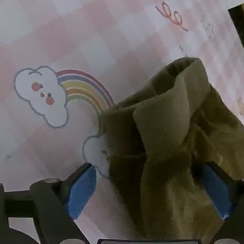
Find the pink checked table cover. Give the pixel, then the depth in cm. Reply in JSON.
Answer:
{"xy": [8, 1], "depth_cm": 13.9}

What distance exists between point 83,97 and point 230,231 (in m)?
0.129

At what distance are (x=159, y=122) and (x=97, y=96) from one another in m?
0.056

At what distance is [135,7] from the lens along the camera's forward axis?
23.2 cm

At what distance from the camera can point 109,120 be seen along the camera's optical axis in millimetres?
173

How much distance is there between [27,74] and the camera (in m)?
0.145

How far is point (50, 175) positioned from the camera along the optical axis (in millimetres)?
145

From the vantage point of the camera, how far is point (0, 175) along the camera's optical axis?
4.85 inches

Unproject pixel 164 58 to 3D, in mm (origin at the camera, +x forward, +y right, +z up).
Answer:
(252, 41, 62)

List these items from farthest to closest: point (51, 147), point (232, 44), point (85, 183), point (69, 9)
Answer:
1. point (232, 44)
2. point (69, 9)
3. point (51, 147)
4. point (85, 183)

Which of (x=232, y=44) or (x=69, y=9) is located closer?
(x=69, y=9)

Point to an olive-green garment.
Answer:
[174,136]

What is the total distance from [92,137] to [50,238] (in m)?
0.107

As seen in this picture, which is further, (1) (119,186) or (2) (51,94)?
(1) (119,186)

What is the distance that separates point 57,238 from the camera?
6.7cm

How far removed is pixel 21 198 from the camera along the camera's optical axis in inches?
3.65

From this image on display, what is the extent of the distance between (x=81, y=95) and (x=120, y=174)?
0.058 metres

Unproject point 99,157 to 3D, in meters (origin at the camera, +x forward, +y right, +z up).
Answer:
(0.173, -0.015, -0.023)

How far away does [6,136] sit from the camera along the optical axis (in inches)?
5.12
